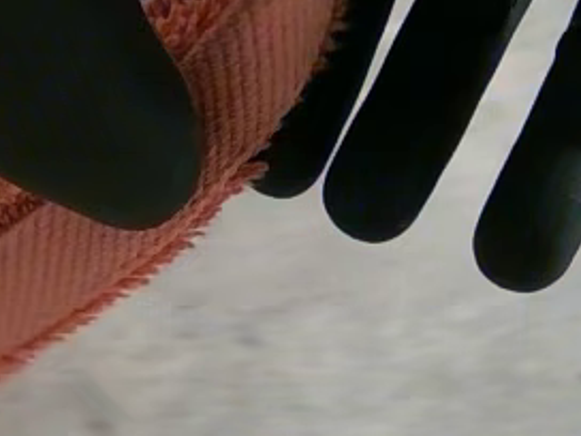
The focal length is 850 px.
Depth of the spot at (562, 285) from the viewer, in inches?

About 29.2 inches

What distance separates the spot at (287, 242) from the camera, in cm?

About 63.5 centimetres

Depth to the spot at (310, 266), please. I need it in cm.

About 63.8 centimetres

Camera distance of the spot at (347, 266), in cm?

About 65.2 centimetres

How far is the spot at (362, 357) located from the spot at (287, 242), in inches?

About 4.1 inches

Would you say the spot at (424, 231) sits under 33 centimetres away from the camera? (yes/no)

No

